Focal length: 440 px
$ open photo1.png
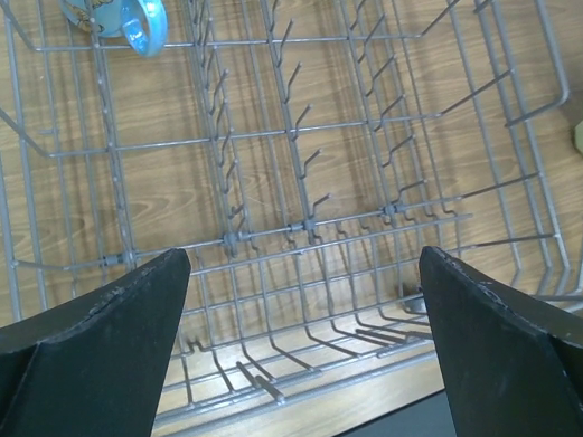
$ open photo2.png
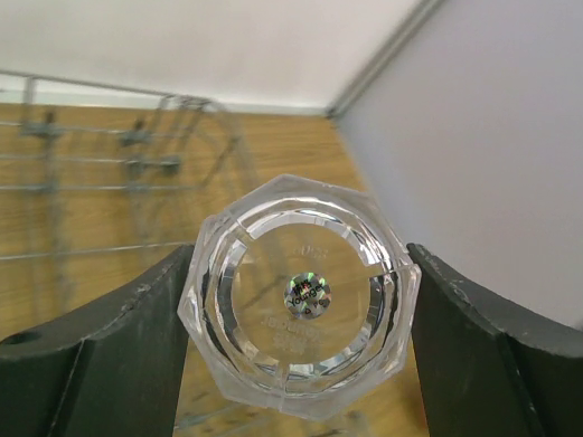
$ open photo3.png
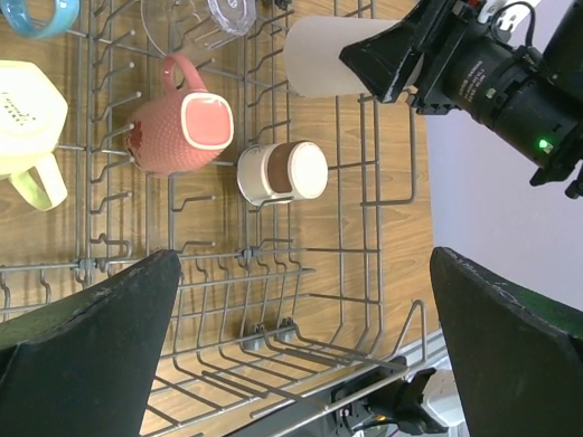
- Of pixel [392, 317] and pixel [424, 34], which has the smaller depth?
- Pixel [424, 34]
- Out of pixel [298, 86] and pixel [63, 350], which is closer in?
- Pixel [63, 350]
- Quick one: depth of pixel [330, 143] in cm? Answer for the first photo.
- 52.8 centimetres
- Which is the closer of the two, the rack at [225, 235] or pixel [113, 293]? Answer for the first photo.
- Pixel [113, 293]
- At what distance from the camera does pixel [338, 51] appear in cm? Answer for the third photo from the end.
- 54.9 centimetres
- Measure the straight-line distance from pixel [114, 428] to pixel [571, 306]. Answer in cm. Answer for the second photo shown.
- 77.7 centimetres
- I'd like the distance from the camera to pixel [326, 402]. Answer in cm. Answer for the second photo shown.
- 11.3 centimetres
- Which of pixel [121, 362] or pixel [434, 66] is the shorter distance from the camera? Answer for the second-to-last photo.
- Pixel [121, 362]
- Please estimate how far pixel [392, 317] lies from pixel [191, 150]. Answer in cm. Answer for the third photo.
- 55.7 centimetres
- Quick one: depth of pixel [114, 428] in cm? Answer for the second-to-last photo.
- 8.7 centimetres
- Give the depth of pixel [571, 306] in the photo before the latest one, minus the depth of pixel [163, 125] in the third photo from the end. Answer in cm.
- 20.4 centimetres
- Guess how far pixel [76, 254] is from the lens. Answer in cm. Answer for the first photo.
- 45.1 centimetres
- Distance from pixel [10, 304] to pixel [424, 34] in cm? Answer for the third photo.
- 41.6 centimetres
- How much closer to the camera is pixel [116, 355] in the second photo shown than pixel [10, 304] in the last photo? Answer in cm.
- 30.6 centimetres
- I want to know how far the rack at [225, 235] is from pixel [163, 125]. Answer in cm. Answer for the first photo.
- 14.0 centimetres
